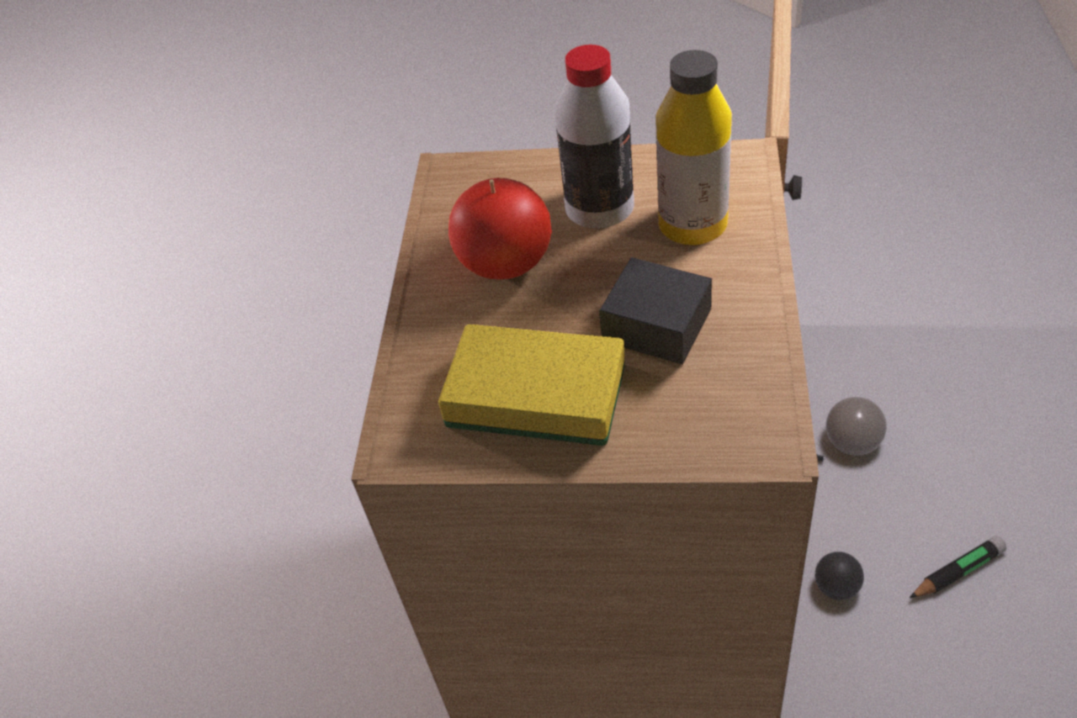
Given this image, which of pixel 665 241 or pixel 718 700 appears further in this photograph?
pixel 718 700

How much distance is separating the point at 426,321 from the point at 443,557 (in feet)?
0.53

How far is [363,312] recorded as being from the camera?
1478 mm

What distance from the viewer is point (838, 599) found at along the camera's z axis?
3.630 ft

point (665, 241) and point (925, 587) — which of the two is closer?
point (665, 241)

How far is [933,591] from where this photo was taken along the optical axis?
1.11 m

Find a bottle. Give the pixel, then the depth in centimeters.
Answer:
(594, 140), 72.8 centimeters

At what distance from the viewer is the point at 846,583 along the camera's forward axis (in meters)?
1.09

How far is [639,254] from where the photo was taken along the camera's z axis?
2.510 ft

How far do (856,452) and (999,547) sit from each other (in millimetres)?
176

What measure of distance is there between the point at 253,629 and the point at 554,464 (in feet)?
2.15

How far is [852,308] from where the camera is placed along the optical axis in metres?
1.39

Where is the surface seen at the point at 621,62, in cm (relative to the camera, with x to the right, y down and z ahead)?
(13.8, -49.5, 179.9)

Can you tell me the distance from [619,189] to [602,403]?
0.19m

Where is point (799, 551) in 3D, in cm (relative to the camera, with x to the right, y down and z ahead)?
(16.6, 12.3, 68.6)

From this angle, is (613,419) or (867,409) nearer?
(613,419)

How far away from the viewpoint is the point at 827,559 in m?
1.11

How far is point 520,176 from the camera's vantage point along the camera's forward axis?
2.739 ft
